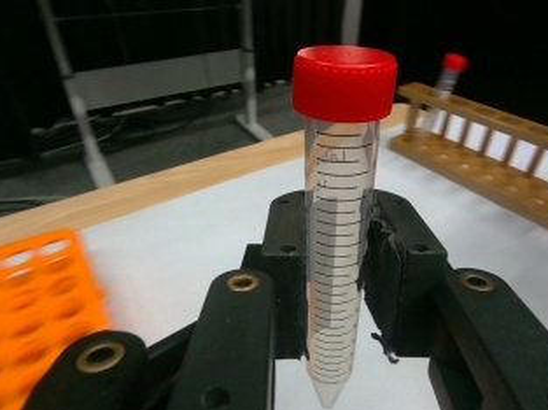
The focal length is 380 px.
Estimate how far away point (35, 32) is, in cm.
163.3
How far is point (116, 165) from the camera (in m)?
1.640
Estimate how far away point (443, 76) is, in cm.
42.9
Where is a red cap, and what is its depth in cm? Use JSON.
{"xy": [344, 74], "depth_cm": 6.0}
